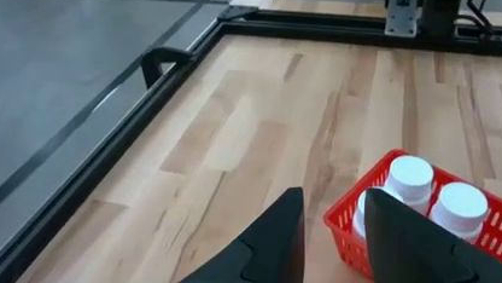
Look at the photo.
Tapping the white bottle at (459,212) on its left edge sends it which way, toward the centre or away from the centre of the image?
Away from the centre
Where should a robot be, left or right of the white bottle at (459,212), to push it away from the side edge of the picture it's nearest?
Right
